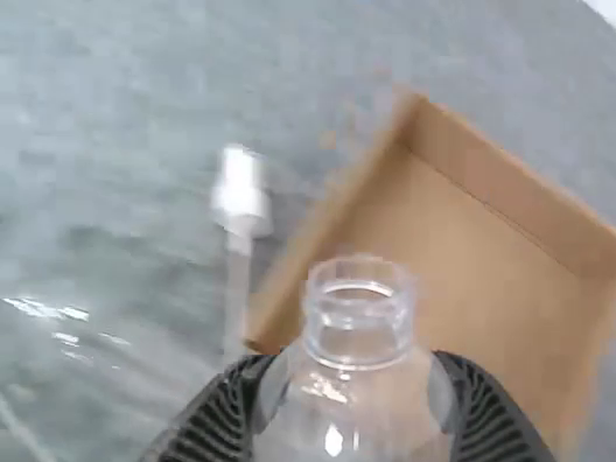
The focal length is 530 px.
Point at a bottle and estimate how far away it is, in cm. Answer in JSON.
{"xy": [356, 403], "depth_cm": 11.3}
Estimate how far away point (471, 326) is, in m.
0.346
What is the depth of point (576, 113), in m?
0.421
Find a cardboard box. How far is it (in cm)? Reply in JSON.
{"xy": [522, 273], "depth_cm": 36.7}
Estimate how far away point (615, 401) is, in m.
0.348
